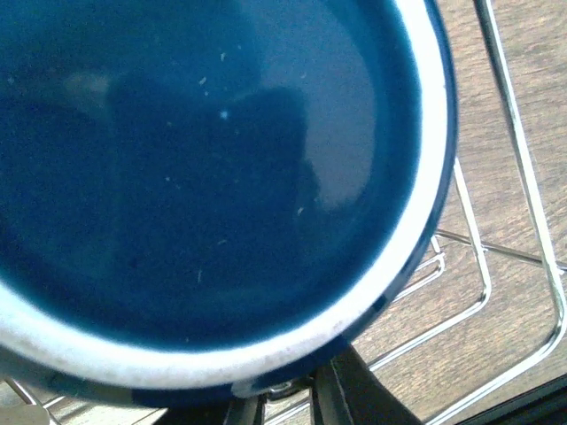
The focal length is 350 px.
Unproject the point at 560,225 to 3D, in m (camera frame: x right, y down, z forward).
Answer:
(0.169, 0.008, 0.208)

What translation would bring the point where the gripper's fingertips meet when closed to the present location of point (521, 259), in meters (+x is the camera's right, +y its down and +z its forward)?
(0.144, -0.006, 0.113)

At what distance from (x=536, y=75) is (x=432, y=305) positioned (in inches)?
5.44

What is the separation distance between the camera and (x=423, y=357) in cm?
21.5

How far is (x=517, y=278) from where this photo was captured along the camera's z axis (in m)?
0.213

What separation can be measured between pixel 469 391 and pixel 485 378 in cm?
1.4

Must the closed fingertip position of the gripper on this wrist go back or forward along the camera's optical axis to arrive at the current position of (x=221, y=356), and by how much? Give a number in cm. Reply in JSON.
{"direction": "back", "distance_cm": 3.9}

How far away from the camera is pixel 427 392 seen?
0.223 metres

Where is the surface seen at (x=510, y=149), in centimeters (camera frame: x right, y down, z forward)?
(12.7, -3.5, 18.9)

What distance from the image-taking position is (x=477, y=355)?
0.734 ft

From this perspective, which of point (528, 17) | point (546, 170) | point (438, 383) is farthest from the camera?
point (438, 383)

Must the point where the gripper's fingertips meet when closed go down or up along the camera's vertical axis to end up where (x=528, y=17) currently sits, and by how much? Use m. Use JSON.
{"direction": "up", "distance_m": 0.133}

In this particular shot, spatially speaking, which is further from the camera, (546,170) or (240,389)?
(546,170)

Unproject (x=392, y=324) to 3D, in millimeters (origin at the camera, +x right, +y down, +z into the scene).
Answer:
(66, 67, 204)

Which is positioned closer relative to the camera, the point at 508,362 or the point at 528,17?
the point at 528,17

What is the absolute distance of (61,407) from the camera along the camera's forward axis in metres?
0.176

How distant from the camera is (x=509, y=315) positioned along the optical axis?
0.220 m

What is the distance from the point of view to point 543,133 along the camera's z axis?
0.626 ft

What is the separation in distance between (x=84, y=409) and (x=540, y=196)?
0.919ft

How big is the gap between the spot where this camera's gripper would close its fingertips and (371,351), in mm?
133

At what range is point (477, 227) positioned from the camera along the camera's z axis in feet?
0.651

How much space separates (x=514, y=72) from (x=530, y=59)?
0.034 feet

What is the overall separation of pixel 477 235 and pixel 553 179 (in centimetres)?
5.5

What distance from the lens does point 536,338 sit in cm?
22.9

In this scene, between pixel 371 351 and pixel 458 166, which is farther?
pixel 371 351

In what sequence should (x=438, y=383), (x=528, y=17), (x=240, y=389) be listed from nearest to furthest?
(x=240, y=389), (x=528, y=17), (x=438, y=383)
